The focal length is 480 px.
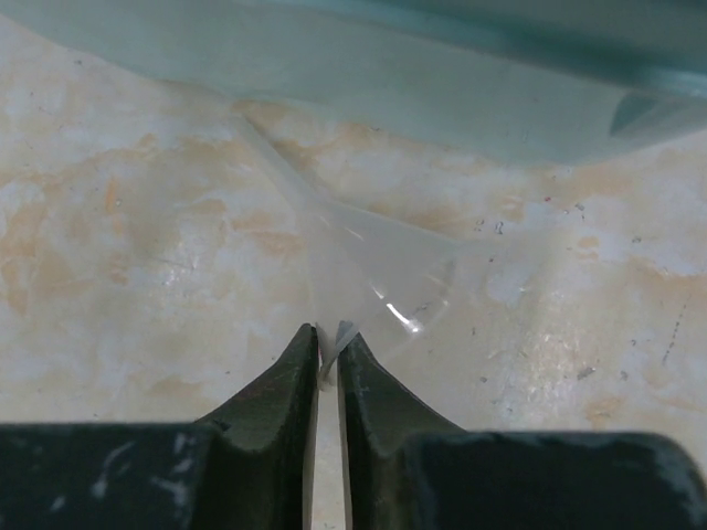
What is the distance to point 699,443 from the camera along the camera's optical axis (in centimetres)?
16.4

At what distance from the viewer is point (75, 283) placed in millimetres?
183

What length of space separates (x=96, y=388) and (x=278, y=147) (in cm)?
11.7

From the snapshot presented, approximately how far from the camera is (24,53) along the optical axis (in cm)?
18.5

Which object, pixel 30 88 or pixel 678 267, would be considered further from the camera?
pixel 30 88

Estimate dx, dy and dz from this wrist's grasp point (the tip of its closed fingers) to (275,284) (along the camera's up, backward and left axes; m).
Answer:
(0.014, -0.028, 0.022)

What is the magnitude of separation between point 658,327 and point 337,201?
0.393 ft

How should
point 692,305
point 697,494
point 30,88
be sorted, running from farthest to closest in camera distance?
point 30,88 → point 692,305 → point 697,494

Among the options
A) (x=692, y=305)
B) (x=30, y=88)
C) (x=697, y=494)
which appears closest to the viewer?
(x=697, y=494)

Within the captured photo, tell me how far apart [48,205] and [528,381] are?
194 mm

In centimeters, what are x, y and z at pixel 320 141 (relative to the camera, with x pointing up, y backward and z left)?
(4.5, -17.5, 1.2)

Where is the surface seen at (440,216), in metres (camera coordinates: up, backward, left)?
(0.017, -0.171, -0.031)

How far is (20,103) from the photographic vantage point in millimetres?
185

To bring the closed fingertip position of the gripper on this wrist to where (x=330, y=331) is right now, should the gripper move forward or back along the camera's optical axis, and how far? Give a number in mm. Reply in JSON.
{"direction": "forward", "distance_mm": 26}

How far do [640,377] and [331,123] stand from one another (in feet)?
0.460

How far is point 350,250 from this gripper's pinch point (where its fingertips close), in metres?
0.037

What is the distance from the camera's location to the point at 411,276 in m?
0.172

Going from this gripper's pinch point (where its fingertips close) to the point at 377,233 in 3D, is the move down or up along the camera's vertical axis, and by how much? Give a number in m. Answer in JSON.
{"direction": "up", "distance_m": 0.033}

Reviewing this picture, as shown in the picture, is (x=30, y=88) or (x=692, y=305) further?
(x=30, y=88)

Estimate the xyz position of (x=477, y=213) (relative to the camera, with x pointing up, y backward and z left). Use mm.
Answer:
(18, -170, -44)

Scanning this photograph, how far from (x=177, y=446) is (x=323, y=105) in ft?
0.491

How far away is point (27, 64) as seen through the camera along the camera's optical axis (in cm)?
18.5

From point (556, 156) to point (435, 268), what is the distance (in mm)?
55

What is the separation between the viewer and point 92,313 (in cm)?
18.3

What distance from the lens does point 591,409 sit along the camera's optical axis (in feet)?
0.548

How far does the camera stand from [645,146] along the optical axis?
0.506 feet
